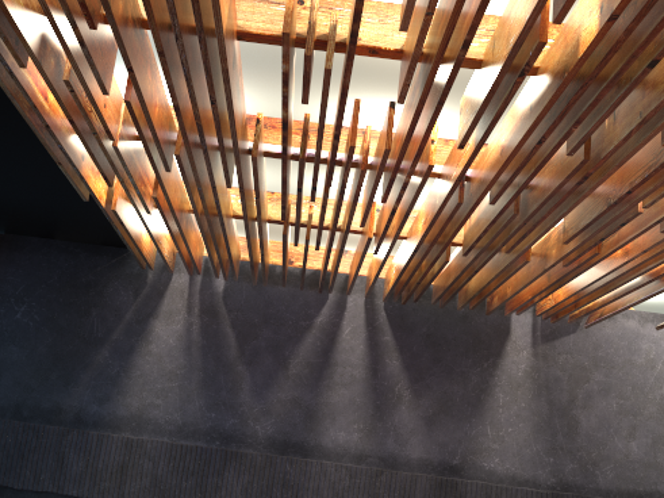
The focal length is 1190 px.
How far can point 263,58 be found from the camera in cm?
585

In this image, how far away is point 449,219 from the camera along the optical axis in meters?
5.99

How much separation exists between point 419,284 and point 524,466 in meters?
1.53

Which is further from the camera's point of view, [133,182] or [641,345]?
[641,345]

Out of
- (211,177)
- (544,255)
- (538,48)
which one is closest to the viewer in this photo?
(538,48)

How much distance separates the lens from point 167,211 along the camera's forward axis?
22.4ft

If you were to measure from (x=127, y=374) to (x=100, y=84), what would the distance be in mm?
4760

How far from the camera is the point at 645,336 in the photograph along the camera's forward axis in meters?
9.05

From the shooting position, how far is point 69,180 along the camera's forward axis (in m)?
6.13

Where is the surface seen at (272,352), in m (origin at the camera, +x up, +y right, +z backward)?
(-0.74, -0.44, -8.91)

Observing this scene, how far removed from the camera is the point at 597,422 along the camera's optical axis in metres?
8.93

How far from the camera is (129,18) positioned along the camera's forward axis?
12.8 ft

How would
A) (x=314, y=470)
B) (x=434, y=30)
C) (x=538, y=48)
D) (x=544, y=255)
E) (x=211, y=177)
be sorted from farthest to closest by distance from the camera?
(x=314, y=470) → (x=544, y=255) → (x=211, y=177) → (x=434, y=30) → (x=538, y=48)

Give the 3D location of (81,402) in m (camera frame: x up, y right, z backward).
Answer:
(-1.09, -1.81, -8.79)

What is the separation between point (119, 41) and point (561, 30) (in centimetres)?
145

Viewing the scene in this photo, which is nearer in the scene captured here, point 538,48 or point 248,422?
point 538,48

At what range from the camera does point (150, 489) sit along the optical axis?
8.69m

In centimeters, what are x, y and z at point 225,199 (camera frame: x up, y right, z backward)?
(28, -60, -663)

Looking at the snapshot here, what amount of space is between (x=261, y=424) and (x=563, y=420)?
7.15ft

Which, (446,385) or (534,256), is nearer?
(534,256)

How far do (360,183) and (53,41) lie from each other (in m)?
1.67

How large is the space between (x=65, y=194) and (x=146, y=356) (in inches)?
82.9

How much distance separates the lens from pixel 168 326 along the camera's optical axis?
891cm
